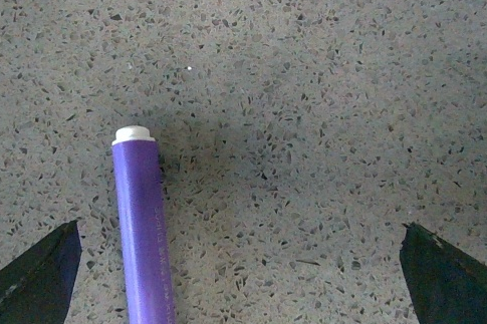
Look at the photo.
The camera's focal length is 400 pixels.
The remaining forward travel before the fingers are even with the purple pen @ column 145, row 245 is 1.0 in.
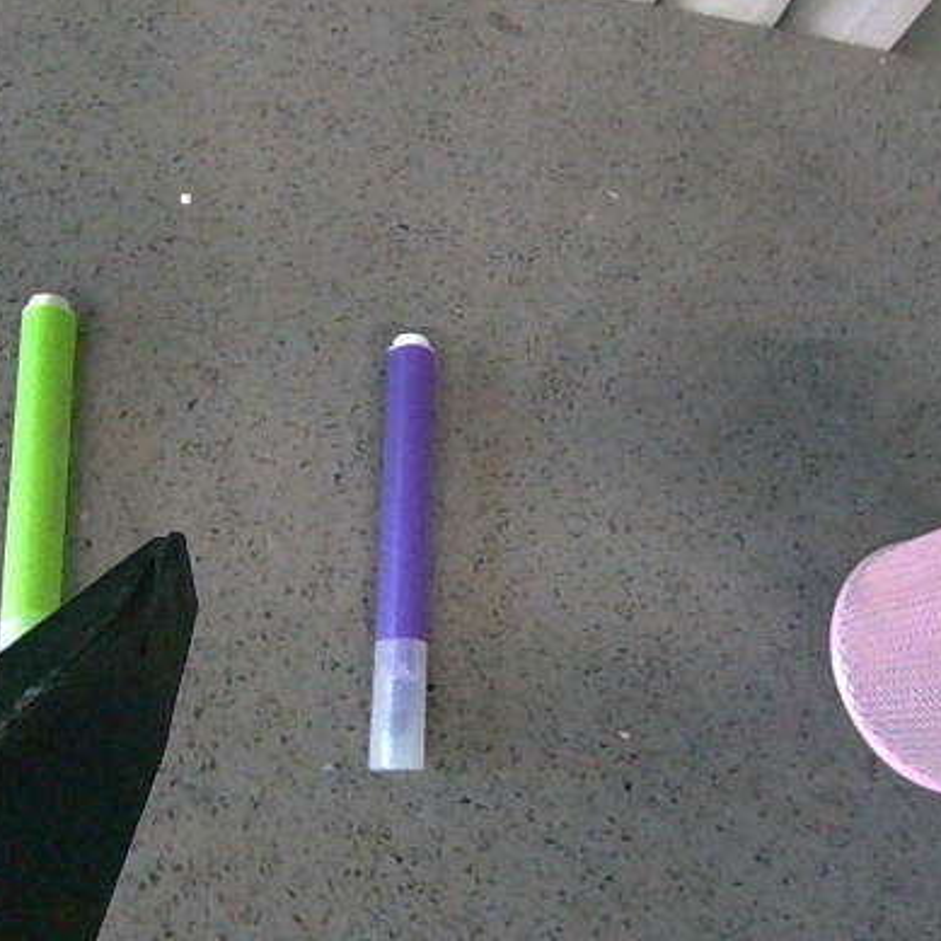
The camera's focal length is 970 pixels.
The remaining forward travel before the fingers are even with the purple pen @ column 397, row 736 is 4.1 in.
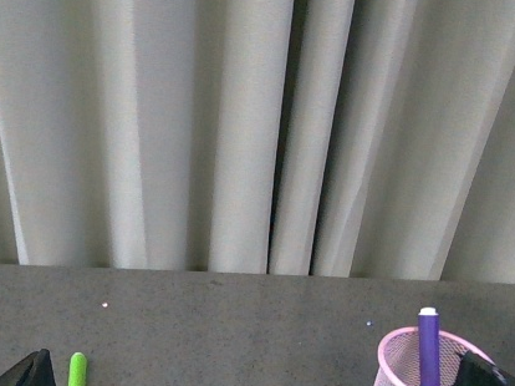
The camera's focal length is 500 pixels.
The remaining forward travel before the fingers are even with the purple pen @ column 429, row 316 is 9.6 in.
